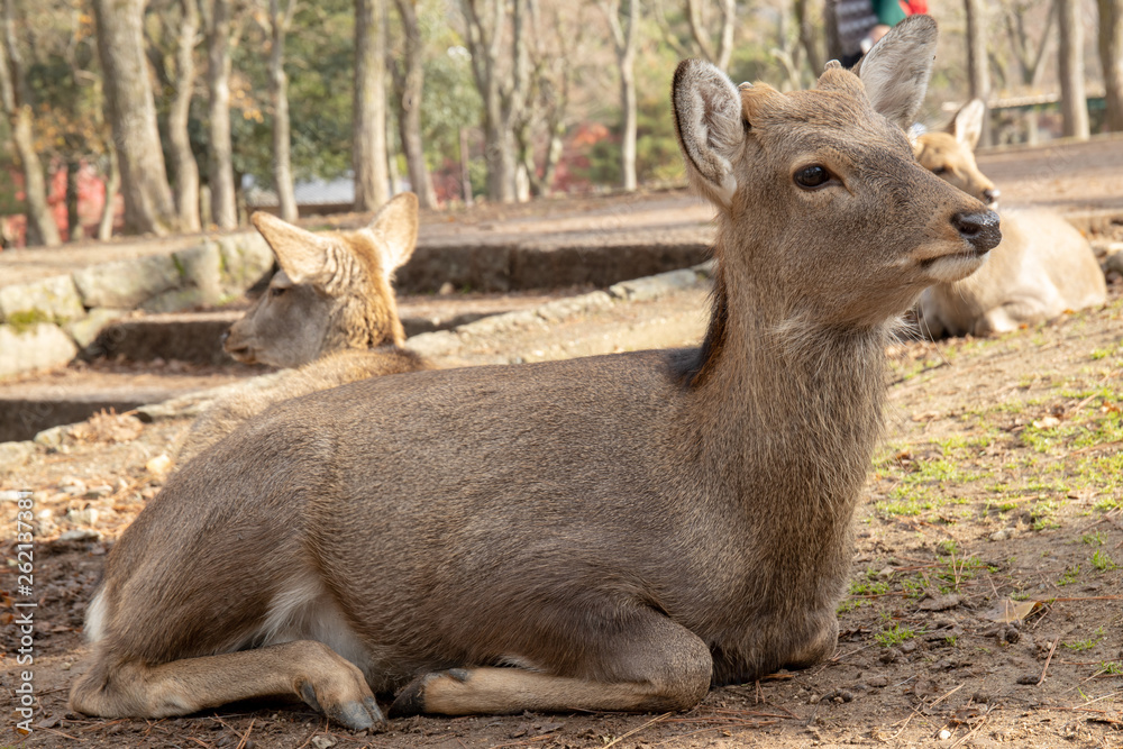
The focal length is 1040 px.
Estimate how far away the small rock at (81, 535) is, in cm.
600.0
